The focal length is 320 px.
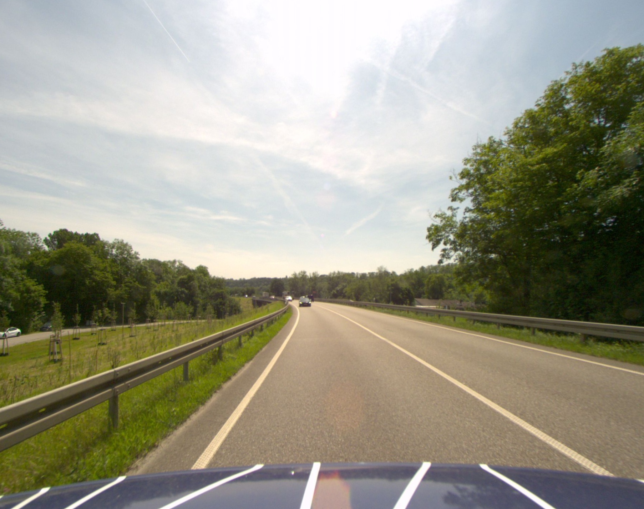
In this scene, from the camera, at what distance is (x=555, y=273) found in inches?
516

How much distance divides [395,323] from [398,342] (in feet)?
23.4

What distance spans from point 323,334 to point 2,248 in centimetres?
5670

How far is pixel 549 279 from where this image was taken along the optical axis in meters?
14.3

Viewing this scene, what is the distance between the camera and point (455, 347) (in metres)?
9.64

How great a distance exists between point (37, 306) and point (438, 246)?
201 feet

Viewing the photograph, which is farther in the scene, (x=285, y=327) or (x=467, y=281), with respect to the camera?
(x=467, y=281)

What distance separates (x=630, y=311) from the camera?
1038cm

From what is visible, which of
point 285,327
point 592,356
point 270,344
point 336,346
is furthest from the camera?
point 285,327

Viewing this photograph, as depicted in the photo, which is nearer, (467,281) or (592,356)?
(592,356)

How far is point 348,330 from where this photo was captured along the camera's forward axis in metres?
15.3

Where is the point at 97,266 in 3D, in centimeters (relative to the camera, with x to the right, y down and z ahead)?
(-4741, 283, 6821)

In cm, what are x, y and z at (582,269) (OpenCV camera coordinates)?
(1006, 65, 1271)

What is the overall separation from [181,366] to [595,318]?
12981 mm

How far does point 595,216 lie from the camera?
41.7 feet

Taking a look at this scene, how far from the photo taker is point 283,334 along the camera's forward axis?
1443 cm

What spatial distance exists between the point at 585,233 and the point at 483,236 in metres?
10.5

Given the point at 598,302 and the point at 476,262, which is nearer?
the point at 598,302

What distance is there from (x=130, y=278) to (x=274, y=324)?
237ft

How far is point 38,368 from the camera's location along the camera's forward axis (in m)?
21.4

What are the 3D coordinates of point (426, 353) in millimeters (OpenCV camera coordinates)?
(2909, 2771, 8769)

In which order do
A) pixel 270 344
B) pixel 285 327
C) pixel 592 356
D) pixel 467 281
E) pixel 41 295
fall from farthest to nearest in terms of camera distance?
1. pixel 41 295
2. pixel 467 281
3. pixel 285 327
4. pixel 270 344
5. pixel 592 356

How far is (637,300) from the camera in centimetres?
992
